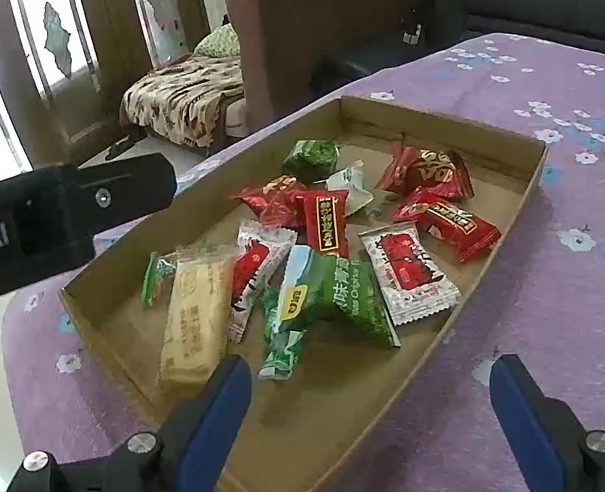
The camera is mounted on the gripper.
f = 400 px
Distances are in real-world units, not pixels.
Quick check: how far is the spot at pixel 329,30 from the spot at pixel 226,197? About 1.308 metres.
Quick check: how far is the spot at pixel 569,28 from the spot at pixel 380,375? About 1.504 metres.
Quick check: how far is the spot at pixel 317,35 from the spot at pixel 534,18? About 0.822 metres.
